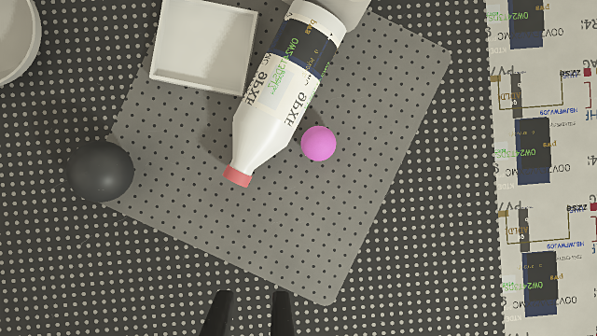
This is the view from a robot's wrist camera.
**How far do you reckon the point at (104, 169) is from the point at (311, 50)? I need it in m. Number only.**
0.24

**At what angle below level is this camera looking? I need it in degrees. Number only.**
87

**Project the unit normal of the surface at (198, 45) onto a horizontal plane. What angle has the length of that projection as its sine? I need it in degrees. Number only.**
0

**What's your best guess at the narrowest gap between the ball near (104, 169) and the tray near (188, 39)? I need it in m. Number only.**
0.08

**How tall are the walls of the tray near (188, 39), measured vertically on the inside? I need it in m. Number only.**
0.01

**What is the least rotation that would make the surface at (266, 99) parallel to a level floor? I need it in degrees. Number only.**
13

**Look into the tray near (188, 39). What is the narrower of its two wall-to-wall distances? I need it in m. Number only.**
0.09

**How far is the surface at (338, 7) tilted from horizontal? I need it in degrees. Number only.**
90

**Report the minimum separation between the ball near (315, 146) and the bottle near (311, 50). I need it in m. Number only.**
0.01

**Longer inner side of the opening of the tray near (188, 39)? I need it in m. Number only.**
0.10

